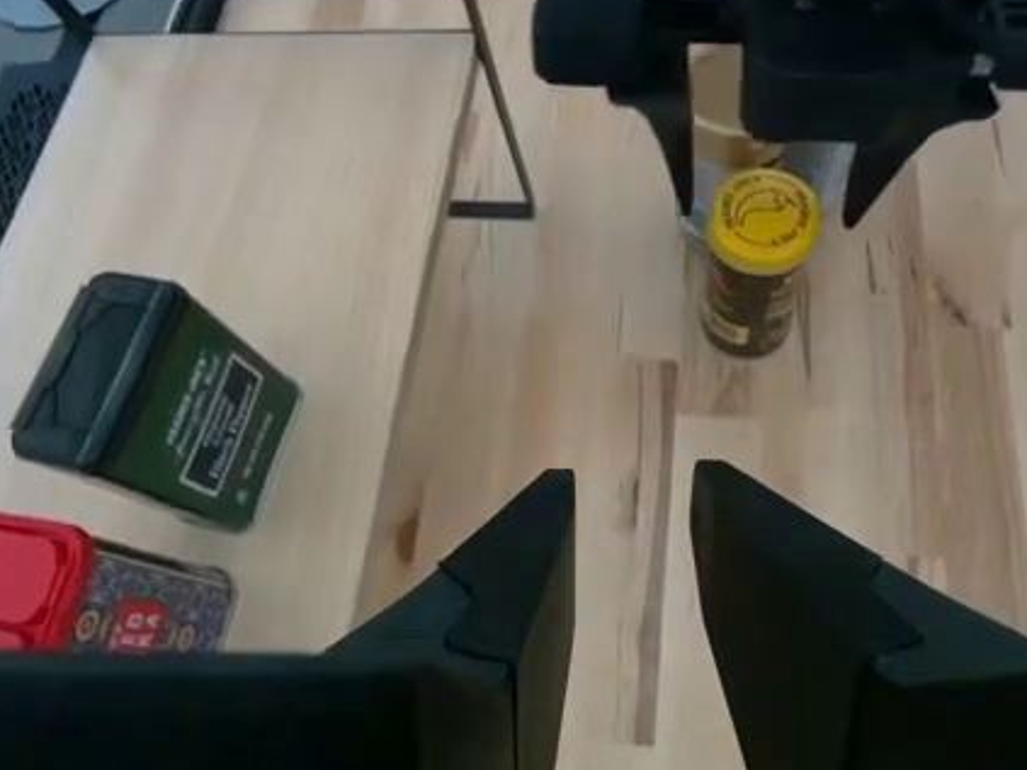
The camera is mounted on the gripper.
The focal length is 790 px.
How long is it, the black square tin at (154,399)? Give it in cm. 8.1 cm
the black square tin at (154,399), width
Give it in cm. 5.5 cm
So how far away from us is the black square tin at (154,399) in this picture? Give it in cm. 21.8 cm
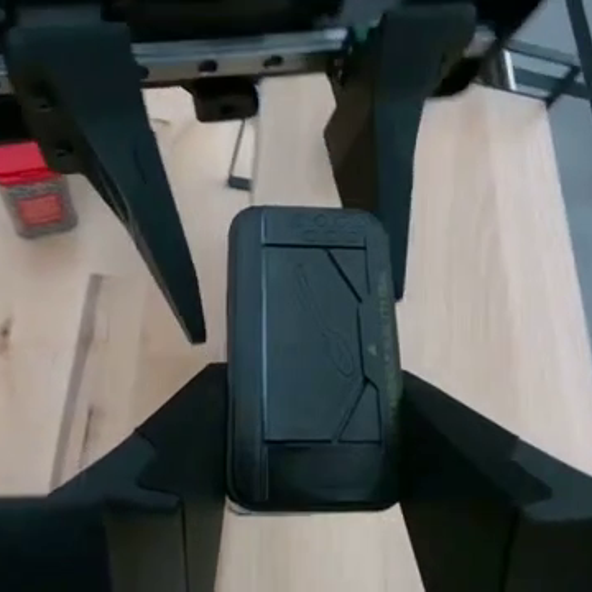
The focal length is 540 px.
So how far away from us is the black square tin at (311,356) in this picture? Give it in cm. 9.4 cm
